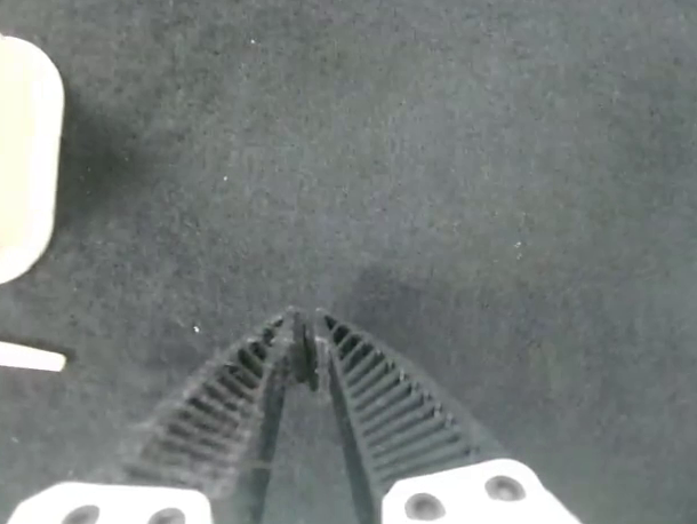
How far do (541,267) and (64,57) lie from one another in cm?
15.0

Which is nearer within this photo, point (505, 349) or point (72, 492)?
point (72, 492)

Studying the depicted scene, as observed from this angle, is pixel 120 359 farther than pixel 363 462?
Yes

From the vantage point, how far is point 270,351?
0.376 ft

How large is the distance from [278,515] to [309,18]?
0.461ft

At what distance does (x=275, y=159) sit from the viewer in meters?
0.149

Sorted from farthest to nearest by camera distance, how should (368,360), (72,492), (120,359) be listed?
(120,359) → (368,360) → (72,492)

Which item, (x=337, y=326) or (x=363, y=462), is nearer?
(x=363, y=462)

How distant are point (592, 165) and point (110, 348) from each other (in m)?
0.147

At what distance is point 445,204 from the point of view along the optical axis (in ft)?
0.493

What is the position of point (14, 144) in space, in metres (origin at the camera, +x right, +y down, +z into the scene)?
(-0.092, -0.032, 0.143)

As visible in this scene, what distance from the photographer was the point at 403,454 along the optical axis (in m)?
0.088

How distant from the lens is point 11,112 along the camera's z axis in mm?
143

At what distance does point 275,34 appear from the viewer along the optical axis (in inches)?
6.02

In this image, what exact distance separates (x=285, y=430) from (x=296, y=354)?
30 mm

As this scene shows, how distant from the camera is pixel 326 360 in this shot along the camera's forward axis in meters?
0.119

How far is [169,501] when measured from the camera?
0.073 metres

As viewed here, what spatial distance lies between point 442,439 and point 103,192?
0.113 meters

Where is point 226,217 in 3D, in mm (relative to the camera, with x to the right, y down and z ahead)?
(-35, -12, 147)

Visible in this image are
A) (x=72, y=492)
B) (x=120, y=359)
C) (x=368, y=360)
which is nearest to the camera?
(x=72, y=492)

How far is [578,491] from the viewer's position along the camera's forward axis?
0.144 m

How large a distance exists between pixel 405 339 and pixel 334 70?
3.19 inches

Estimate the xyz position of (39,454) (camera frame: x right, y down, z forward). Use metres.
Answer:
(-0.082, 0.051, 0.138)
